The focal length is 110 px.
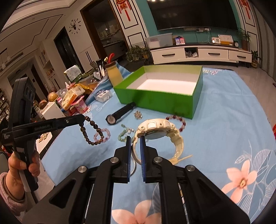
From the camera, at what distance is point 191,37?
141.6 cm

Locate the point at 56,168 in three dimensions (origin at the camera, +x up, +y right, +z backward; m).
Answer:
(-0.193, -0.274, -0.245)

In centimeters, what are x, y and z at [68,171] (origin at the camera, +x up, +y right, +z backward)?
(-17.5, -19.9, -22.9)

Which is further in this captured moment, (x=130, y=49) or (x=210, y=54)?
(x=130, y=49)

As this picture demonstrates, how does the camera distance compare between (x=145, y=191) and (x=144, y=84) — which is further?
(x=144, y=84)

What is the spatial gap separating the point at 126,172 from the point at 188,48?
2.02m

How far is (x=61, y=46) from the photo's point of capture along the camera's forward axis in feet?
8.50

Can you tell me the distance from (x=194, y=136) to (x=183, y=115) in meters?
0.07

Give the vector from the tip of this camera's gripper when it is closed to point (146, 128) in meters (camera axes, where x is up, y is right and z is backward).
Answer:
(0.019, 0.010, 0.015)

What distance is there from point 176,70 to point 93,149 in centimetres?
40.8

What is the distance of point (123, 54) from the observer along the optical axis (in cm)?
348.8

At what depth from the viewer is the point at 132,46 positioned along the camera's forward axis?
195.5 centimetres

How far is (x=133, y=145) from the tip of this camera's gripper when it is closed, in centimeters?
1.4

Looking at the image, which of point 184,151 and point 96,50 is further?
point 96,50

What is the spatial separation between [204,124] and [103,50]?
303.1 cm

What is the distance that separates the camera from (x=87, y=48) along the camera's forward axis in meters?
2.30

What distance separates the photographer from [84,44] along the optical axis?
221.0 centimetres

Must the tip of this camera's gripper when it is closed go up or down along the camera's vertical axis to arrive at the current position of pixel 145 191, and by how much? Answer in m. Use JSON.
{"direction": "down", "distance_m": 0.111}

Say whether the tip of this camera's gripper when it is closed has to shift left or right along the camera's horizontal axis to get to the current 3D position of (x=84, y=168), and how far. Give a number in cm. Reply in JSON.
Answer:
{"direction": "left", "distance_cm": 3.6}

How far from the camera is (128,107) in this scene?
34.4 centimetres

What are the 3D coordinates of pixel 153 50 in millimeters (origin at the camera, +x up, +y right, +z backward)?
(1074, 295, -1622)

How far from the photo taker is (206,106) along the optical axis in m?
0.26

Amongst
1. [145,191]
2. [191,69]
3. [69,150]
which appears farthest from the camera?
[191,69]

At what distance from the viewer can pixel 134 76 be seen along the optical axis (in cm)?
44.1

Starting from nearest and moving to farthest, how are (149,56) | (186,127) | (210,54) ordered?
1. (186,127)
2. (210,54)
3. (149,56)

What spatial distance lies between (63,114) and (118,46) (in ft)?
11.99

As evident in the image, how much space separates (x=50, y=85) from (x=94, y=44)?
2.82m
